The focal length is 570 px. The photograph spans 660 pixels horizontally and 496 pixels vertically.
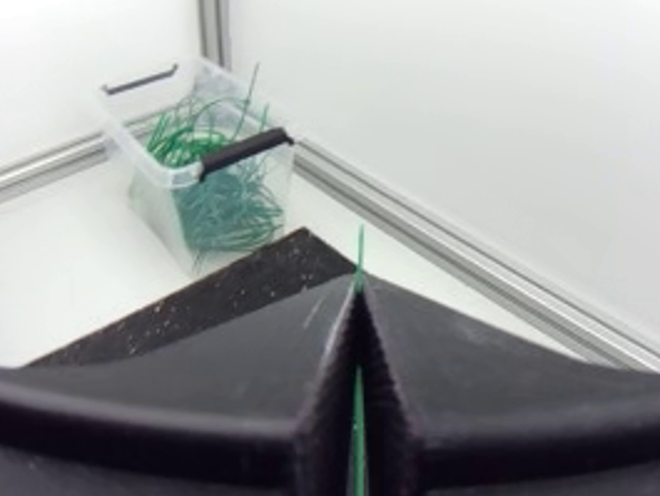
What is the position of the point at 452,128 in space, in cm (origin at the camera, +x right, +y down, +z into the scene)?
(14.3, -13.8, 64.0)

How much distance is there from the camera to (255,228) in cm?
68.8

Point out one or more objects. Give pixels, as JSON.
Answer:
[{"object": "tie", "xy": [357, 248]}]

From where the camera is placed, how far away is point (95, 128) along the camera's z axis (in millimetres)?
872

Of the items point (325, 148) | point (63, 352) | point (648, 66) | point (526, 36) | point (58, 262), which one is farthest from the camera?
point (325, 148)

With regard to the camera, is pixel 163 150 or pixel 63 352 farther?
pixel 163 150

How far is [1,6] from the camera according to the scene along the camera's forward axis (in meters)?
0.661

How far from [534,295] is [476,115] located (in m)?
0.214

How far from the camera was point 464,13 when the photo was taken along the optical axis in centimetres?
55.0

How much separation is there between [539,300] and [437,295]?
12.1 cm

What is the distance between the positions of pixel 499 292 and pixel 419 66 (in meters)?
0.284

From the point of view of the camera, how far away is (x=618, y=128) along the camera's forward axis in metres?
0.479

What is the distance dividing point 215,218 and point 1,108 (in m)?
0.424

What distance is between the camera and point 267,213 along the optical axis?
0.686 metres

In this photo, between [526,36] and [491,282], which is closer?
[526,36]

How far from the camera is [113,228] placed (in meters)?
0.745

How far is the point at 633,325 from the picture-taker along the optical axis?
0.558 metres

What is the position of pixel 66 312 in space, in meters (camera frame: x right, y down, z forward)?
(-0.311, 0.088, 0.621)
